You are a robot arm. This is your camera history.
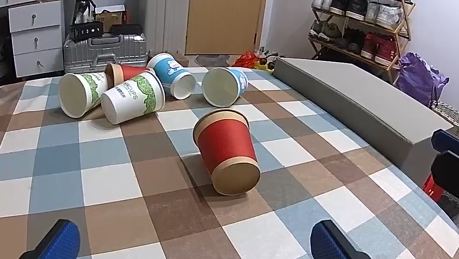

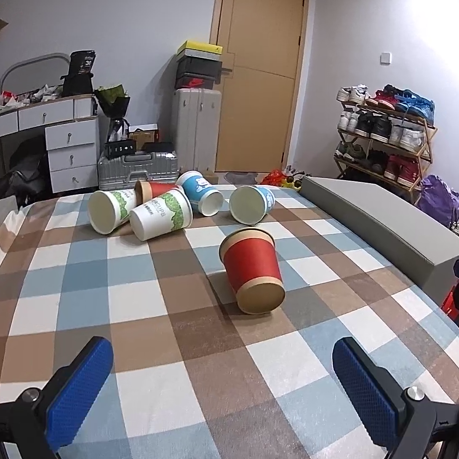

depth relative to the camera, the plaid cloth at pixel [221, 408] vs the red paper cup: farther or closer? Closer.
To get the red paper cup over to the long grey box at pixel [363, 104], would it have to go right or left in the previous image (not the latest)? Right.
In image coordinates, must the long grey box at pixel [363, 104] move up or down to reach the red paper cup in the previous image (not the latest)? Down.
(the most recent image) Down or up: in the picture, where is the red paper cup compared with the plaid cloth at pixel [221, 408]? Up.
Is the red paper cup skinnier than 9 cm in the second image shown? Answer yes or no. Yes.
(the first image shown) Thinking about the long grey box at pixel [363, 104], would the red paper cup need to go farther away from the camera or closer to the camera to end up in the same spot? Farther.
